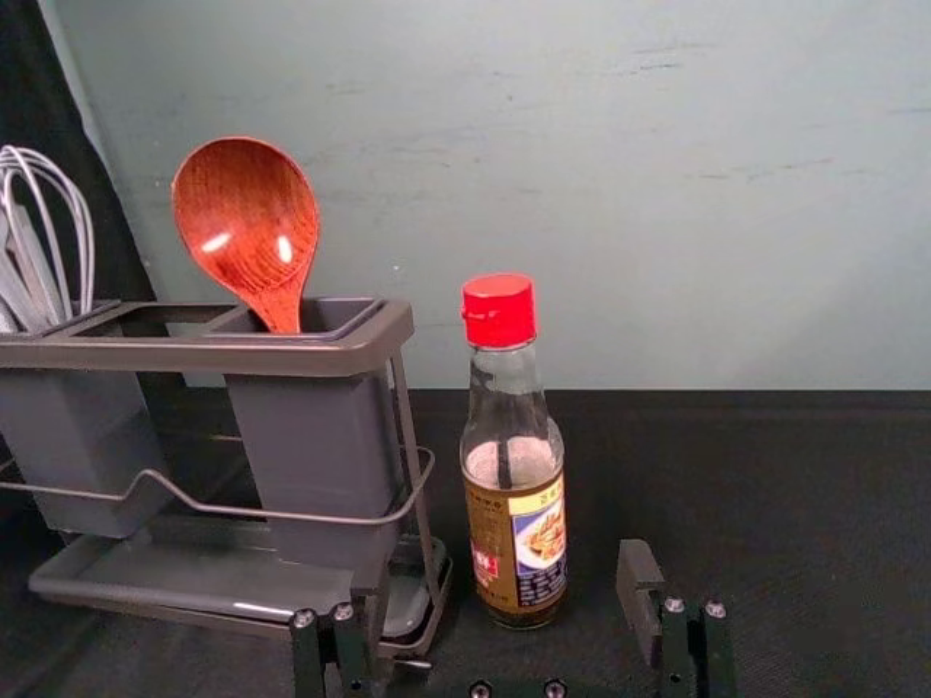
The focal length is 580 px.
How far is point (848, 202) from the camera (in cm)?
68.2
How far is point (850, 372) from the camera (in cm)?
76.4
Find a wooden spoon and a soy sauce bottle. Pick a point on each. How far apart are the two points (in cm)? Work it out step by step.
Wooden spoon: pixel (249, 218), depth ≈ 25.9 cm
Soy sauce bottle: pixel (517, 543), depth ≈ 26.0 cm
Difference in the image plane ≈ 19.1 cm
Depth difference = 26.0 − 25.9 = 0.1 cm
Distance = √(difference in the image plane² + depth difference²) = √(19.1² + 0.1²) = 19.1 cm
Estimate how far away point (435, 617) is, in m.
0.28
